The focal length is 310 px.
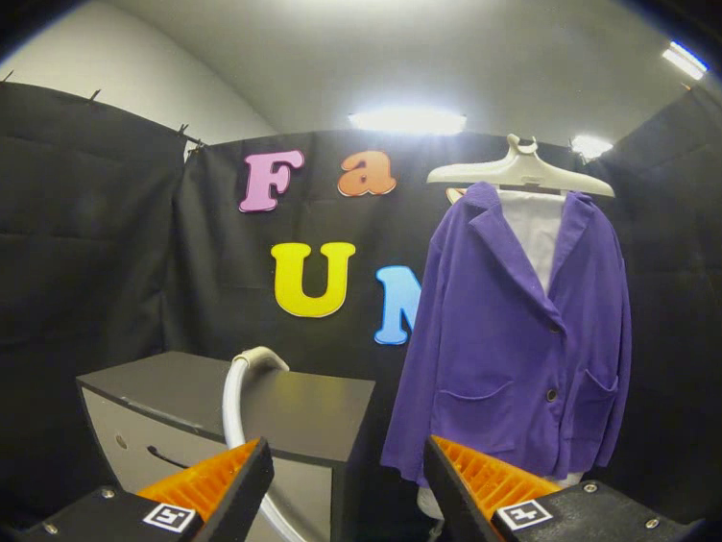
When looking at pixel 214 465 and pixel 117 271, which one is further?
pixel 117 271

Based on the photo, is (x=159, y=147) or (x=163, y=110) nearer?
(x=159, y=147)

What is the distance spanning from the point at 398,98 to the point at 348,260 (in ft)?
7.67

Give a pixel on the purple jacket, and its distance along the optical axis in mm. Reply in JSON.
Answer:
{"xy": [519, 335], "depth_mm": 445}

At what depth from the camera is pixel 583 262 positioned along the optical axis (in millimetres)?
436

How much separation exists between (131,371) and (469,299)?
67.8cm

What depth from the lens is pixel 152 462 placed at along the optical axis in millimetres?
344

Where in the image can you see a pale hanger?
[519, 171]

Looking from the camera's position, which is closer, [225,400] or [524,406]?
[225,400]

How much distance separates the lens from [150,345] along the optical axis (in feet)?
3.23

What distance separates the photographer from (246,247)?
115.7 cm

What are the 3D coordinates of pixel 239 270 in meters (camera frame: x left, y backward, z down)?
(0.458, -1.134, -0.011)

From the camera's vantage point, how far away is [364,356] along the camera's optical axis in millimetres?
1033

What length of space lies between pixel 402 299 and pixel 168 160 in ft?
4.09

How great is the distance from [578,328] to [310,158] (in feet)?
3.92

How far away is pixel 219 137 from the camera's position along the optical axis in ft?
6.13

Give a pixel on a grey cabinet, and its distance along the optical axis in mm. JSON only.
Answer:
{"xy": [222, 432], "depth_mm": 321}

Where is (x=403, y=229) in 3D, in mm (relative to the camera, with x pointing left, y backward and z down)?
(-155, -1129, -176)

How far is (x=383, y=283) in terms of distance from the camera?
1.08 meters

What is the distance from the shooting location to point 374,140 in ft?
4.11
